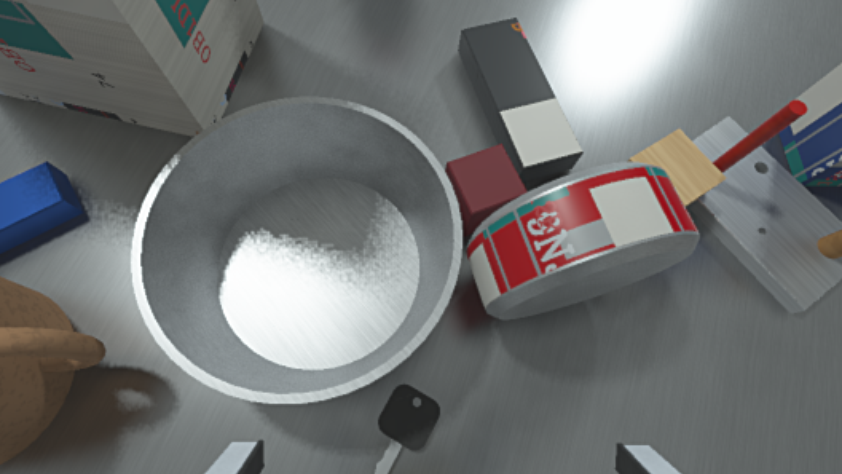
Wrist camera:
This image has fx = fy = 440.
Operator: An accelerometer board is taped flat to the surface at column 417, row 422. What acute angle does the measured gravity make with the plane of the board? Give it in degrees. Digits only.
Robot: 90
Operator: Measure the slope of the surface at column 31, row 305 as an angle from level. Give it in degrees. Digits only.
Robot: 86
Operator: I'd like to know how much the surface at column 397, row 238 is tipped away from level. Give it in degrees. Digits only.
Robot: 0
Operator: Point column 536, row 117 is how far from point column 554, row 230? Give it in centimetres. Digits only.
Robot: 11.1
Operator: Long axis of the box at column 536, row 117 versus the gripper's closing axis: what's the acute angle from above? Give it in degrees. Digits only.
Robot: 72
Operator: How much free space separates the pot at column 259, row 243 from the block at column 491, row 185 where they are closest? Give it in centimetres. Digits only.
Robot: 1.4
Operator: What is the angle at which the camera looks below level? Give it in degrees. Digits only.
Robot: 69
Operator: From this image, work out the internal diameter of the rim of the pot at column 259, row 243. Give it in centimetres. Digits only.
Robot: 12.2
